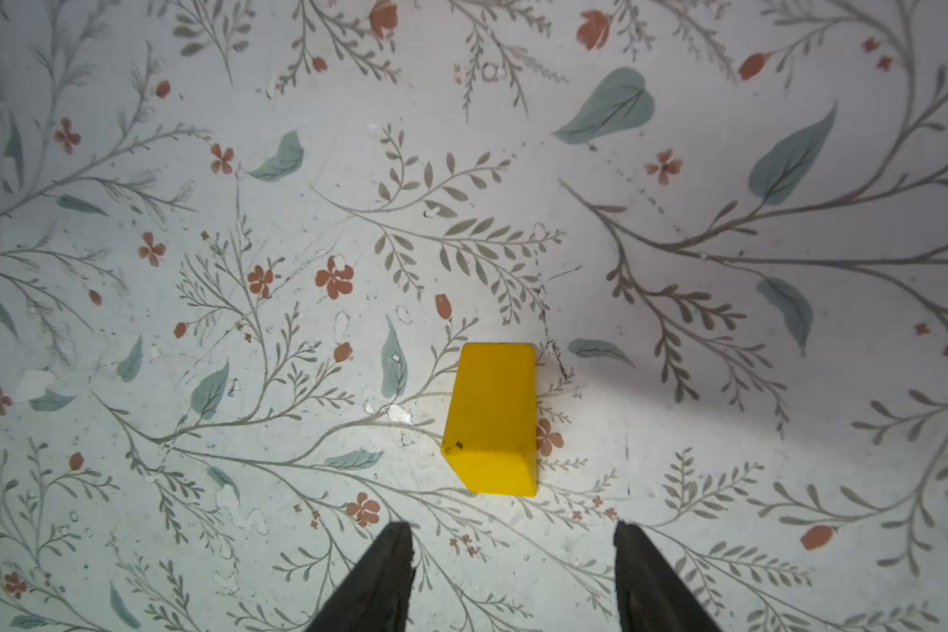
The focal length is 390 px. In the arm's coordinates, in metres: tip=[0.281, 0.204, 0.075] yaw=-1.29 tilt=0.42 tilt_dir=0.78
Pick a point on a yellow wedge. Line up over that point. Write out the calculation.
Yellow wedge: at (494, 419)
Where the gripper would land: (535, 467)
Gap right in the picture ≈ -0.013 m
Gap up in the picture ≈ 0.016 m
Picture right, in the arm's axes = (cos(yaw), sin(yaw)) = (cos(-1.29), sin(-1.29)) = (0.277, -0.961)
Picture up, in the arm's axes = (-sin(yaw), cos(yaw)) = (0.961, 0.277)
Move = gap right * picture right + gap up * picture up = -0.013 * (0.277, -0.961) + 0.016 * (0.961, 0.277) = (0.012, 0.017) m
New position = tip + move = (0.281, 0.204) + (0.012, 0.017) = (0.293, 0.221) m
Length of the move = sqrt(0.012^2 + 0.017^2) = 0.021 m
Already lined up (within 0.02 m)? 0.021 >= 0.02, so no
